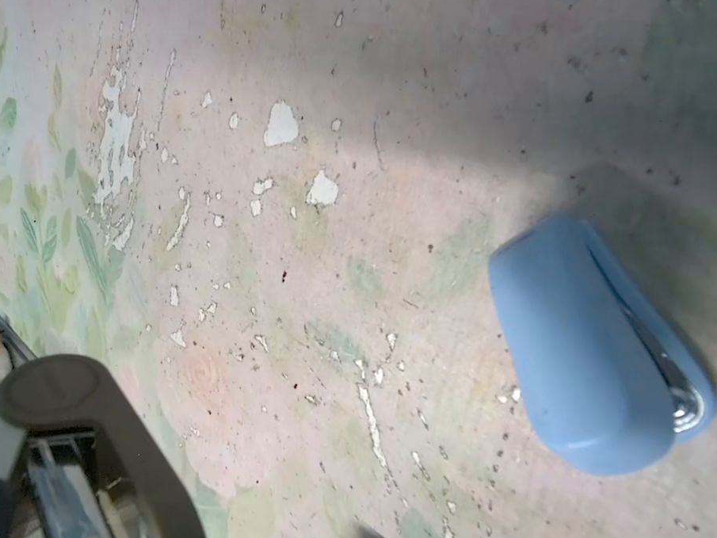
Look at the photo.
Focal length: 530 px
### Can you tell how far pixel (248, 2) is from the camera (cm)? Roughly is fine.
Roughly 24 centimetres from the viewpoint.

### I want to know how far pixel (181, 47) is from the camera. Give it in cm. Roughly is fine.
It's about 27 centimetres away.

### Is pixel (699, 297) nearer to the point the photo was taken from than pixel (467, 86)? Yes or no?
Yes

### Relative to the camera, is the small blue stapler at pixel (595, 345) nearer than pixel (169, 57)? Yes or no?
Yes

### Give me the range from the camera to pixel (524, 274). Give it in cm. Roughly is fine.
It's about 15 centimetres away.

